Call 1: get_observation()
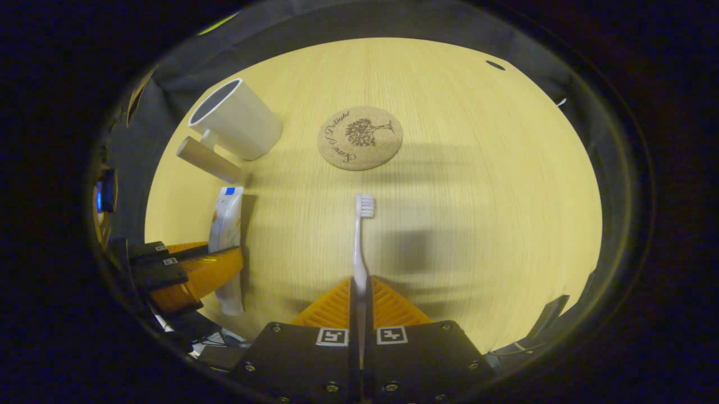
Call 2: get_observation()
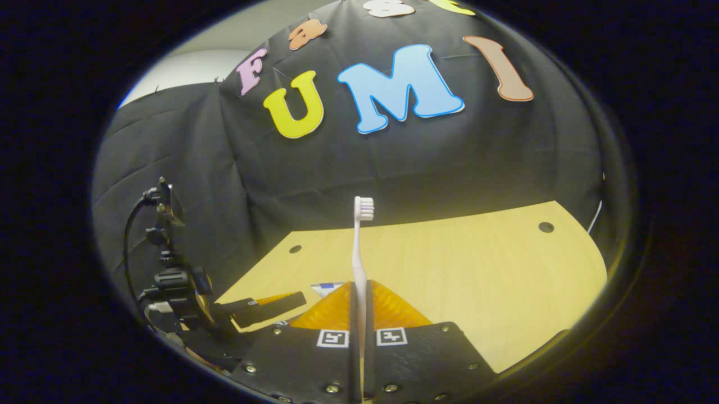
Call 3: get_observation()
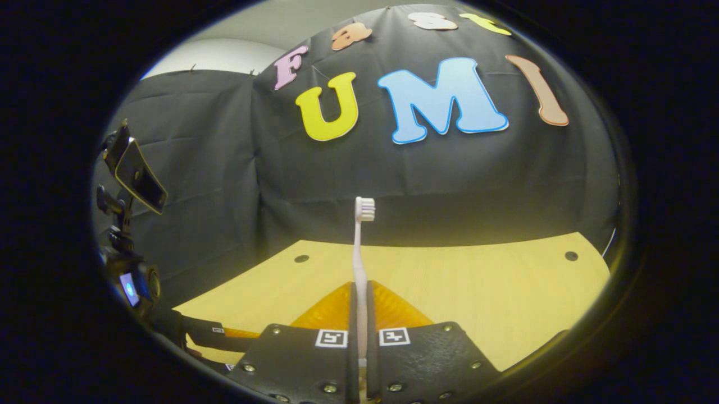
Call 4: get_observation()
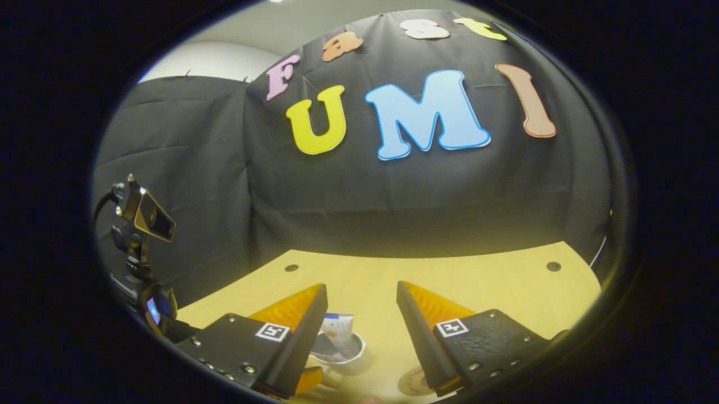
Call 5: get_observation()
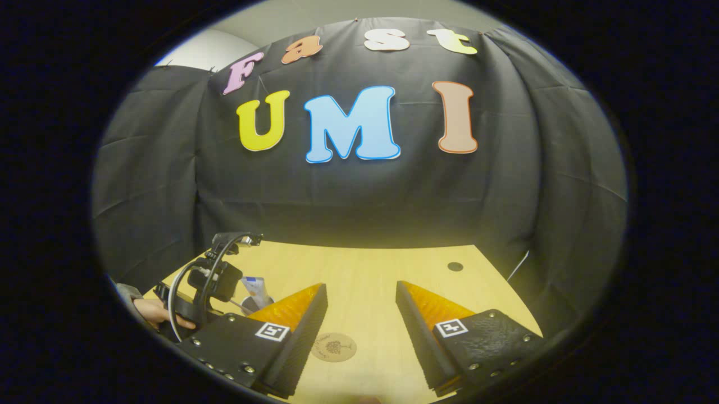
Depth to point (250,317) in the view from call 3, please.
0.245 meters
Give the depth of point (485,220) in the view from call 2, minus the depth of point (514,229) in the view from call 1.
0.345 meters
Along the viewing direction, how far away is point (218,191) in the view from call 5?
0.804 meters
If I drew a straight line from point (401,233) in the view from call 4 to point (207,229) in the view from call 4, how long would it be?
0.961 meters
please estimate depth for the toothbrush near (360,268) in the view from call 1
0.135 meters
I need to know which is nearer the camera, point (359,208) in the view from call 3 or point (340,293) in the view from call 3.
Point (340,293) in the view from call 3
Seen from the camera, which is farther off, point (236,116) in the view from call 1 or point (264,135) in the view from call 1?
Point (264,135) in the view from call 1
